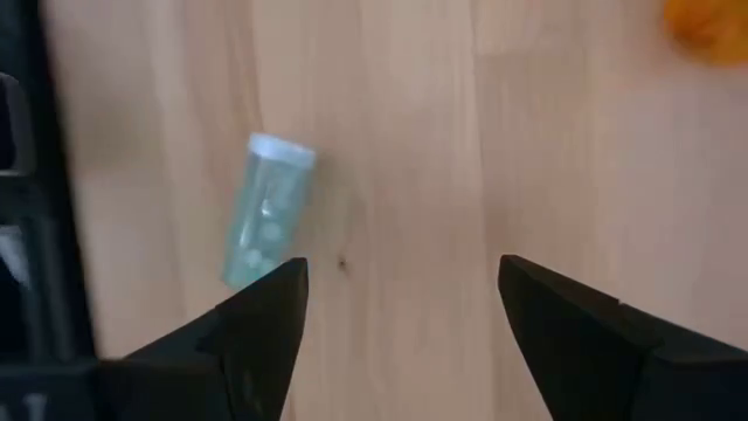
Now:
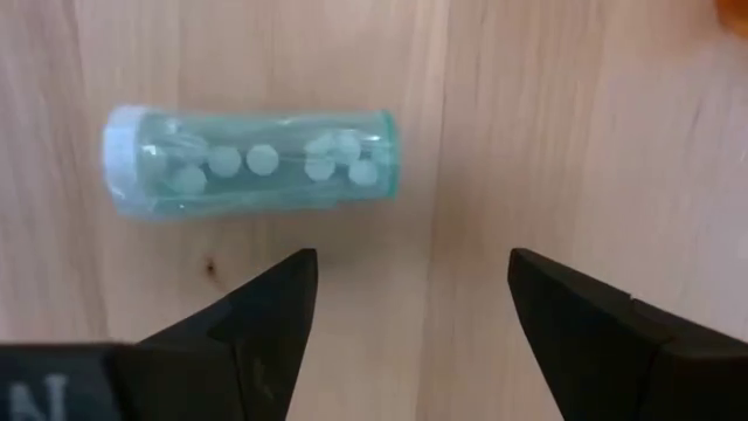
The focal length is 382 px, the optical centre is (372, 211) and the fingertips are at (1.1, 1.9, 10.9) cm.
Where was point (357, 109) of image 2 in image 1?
[425, 152]
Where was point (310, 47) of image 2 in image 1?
[394, 115]
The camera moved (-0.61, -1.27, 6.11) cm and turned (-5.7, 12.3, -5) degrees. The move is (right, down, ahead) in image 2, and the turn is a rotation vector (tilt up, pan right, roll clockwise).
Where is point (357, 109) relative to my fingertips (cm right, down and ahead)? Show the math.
Match in image 1: (425, 152)
Lens distortion: small
Corrected for the turn = (425, 152) rotated by (5.7, -12.3, 5) degrees = (350, 114)
Parallax in x = 350 - 357 = -7 px, too small to triangulate
Estimated depth ≈ 10.4 cm
Right of the camera = (x - centre x) · depth / focal length = (357 - 372) · 10.4 / 382 = -0.4 cm
Down from the camera = (y - centre y) · depth / focal length = (109 - 211) · 10.4 / 382 = -2.8 cm
Offset = (right, down, depth) - fingertips = (-0.4, -2.8, 10.4) - (1.1, 1.9, 10.9) = (-1.5, -4.7, -0.5) cm
Would closing now pinch that exact spot? no
